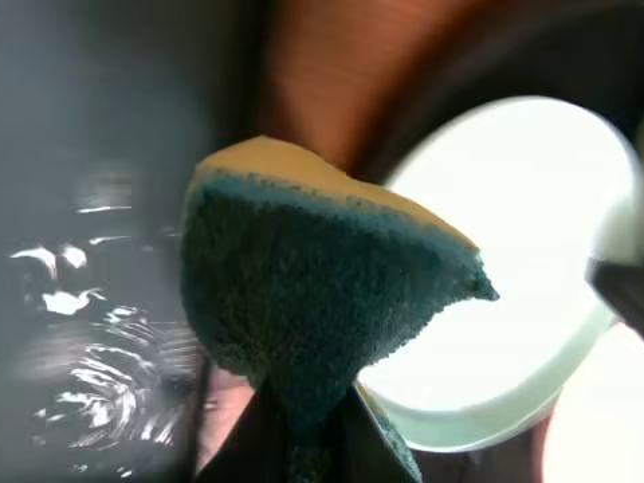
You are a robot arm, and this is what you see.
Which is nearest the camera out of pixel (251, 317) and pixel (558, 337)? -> Pixel (251, 317)
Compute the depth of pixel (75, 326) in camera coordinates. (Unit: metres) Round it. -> Around 0.16 m
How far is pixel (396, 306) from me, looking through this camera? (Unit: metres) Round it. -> Around 0.08 m
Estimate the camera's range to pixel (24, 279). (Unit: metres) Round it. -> Around 0.15 m
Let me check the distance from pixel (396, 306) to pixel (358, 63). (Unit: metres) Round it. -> Around 0.13 m
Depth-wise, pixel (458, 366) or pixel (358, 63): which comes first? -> Pixel (358, 63)
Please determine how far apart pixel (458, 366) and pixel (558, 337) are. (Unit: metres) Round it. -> Around 0.07 m
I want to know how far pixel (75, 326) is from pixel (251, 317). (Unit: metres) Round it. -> Around 0.12 m
